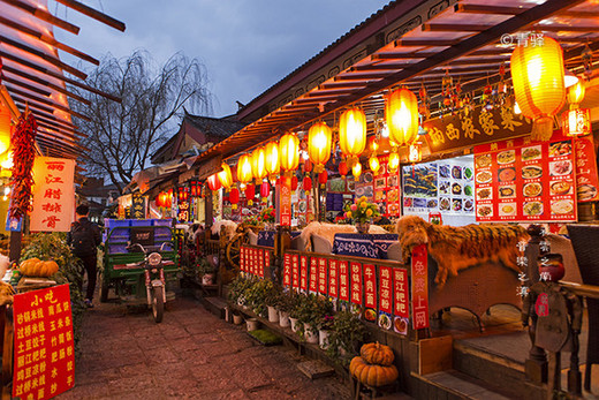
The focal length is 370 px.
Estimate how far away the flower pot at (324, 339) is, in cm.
571.9
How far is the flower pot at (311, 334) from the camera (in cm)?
606.2
